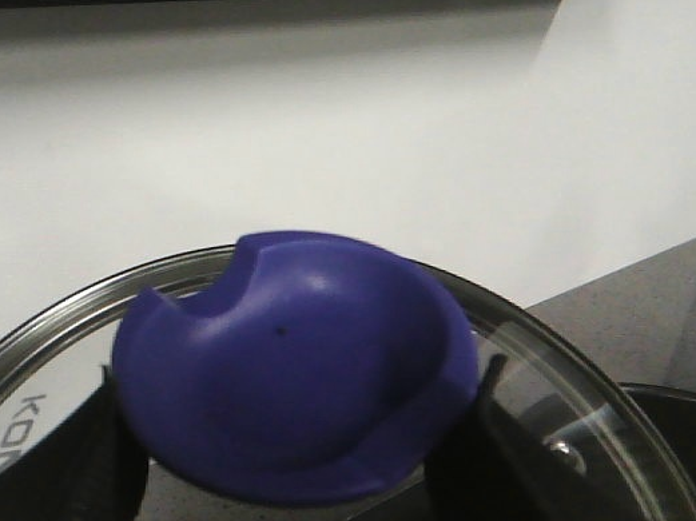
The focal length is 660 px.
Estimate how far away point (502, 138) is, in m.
0.496
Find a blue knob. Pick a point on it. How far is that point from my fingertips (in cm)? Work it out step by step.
Where the fingertips would meet: pixel (292, 414), depth ~ 11.6 cm
Blue knob: pixel (298, 384), depth ~ 11.2 cm
Forward = object depth - fingertip depth = 11.2 - 11.6 = -0.4 cm
Right of the fingertips ~ 0.1 cm
Down from the fingertips ~ -0.6 cm
Total distance = sqrt(forward**2 + right**2 + down**2) = sqrt((-0.4)**2 + 0.1**2 + (-0.6)**2) = 0.7 cm
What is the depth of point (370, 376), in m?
0.113
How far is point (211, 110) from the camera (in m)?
0.350
